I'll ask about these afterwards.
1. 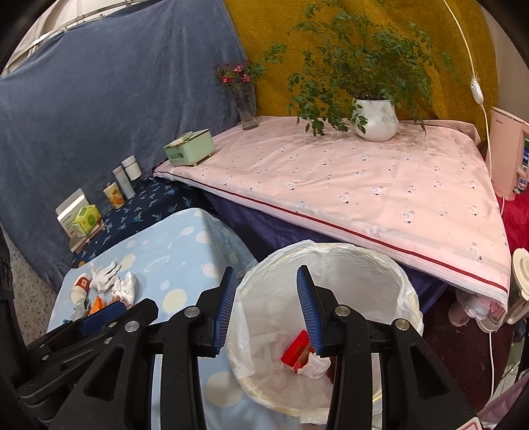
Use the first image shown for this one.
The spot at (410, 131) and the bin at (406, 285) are 64.1 cm apart.
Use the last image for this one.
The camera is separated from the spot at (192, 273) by 36.0 cm.
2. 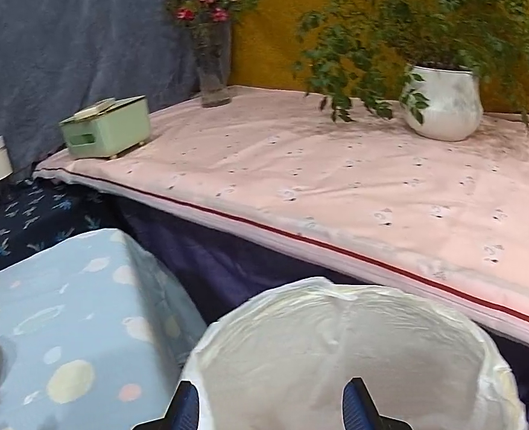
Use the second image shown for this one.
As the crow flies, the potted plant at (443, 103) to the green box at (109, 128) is 65.4 cm.
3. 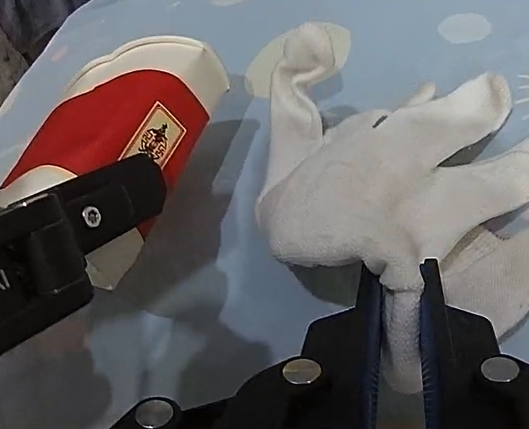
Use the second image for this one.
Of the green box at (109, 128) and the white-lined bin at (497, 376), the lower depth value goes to the white-lined bin.
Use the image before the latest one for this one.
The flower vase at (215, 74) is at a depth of 115.3 cm.
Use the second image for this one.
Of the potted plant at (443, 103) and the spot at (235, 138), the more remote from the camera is the spot at (235, 138).
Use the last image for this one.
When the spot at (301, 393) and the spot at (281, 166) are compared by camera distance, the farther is the spot at (281, 166).
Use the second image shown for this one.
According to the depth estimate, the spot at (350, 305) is 32.0 cm from the camera.
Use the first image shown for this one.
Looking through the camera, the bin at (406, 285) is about 20.7 cm away.
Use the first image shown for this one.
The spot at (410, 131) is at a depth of 55.5 cm.
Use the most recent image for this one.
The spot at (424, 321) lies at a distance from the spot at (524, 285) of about 4.5 cm.
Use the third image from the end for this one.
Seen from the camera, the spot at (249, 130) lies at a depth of 107.8 cm.
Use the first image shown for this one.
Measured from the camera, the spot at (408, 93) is 34.8 cm away.
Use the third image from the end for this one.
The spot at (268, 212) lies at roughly 43.2 cm from the camera.
